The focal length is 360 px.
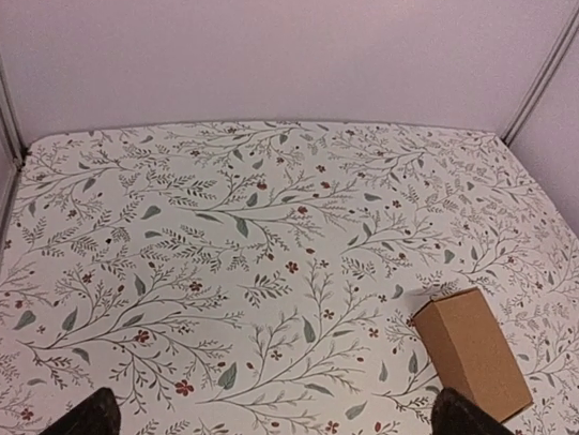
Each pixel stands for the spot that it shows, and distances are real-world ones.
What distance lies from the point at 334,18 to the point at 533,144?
68.1cm

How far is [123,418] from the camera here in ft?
1.01

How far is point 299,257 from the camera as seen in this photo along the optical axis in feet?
1.61

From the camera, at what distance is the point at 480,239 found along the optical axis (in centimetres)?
59.5

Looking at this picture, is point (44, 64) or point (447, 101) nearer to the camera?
point (44, 64)

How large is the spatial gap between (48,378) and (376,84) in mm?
727

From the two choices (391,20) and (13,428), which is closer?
(13,428)

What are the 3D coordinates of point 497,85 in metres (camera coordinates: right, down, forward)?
(0.516, -0.329, 0.768)

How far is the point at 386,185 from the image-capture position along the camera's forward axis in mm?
629

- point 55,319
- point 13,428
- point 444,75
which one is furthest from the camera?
point 444,75

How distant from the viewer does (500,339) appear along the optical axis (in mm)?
402

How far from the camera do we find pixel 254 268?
0.46 metres

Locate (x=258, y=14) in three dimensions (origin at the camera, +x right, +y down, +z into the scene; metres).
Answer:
(-0.046, -0.322, 0.517)

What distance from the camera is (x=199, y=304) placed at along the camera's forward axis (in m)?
0.41

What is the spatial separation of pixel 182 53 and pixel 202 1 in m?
0.09

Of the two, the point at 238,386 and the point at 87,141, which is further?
the point at 87,141

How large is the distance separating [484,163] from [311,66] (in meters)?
0.47

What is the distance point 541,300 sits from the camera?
0.53 meters

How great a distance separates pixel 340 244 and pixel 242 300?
169 millimetres

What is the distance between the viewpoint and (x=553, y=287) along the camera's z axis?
0.56 m

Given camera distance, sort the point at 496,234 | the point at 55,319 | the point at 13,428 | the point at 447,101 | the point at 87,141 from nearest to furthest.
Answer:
the point at 13,428, the point at 55,319, the point at 87,141, the point at 496,234, the point at 447,101

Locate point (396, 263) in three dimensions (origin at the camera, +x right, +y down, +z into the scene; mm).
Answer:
(158, 66, 519)

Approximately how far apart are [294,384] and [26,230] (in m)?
0.41
